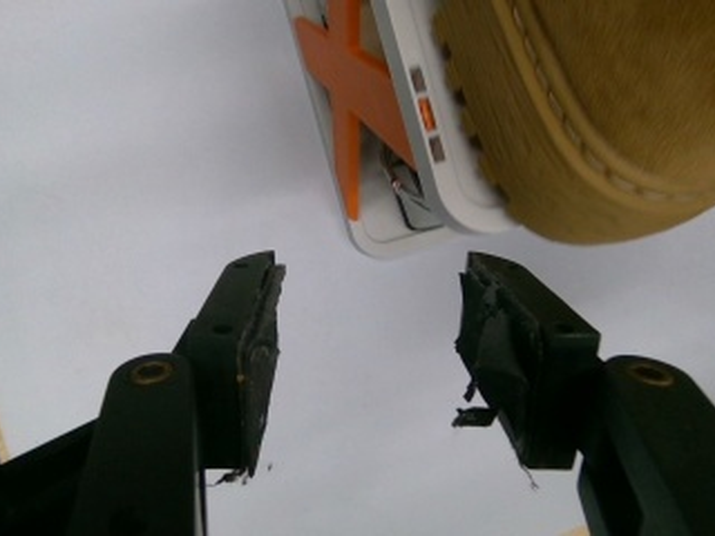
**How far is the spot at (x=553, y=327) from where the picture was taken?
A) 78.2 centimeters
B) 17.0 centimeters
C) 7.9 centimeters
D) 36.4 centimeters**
C)

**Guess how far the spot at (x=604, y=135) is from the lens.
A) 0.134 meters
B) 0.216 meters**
A)

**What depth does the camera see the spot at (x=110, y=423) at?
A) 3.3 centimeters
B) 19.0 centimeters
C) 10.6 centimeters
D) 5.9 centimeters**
D)

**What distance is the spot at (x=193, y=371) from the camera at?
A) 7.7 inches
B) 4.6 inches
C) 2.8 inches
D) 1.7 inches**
C)

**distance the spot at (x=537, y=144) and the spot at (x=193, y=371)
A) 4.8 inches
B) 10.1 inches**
A)

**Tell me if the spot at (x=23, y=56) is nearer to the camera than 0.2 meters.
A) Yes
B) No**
B)

